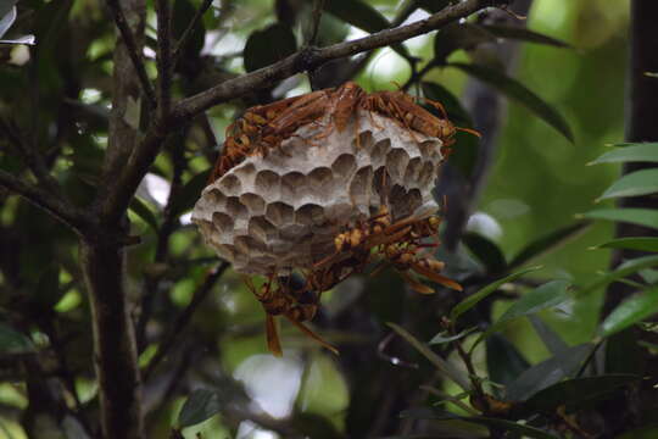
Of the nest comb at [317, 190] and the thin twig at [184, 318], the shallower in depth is the nest comb.
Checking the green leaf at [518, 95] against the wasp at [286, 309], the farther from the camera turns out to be the green leaf.
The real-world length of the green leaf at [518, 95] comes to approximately 4.8 cm.
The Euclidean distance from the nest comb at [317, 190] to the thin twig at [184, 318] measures 9.8 cm.
